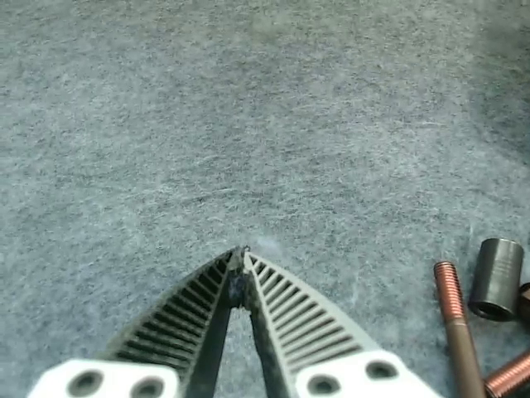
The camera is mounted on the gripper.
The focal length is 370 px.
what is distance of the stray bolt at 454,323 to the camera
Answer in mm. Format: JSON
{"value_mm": 161}
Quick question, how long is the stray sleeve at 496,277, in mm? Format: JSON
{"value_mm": 37}
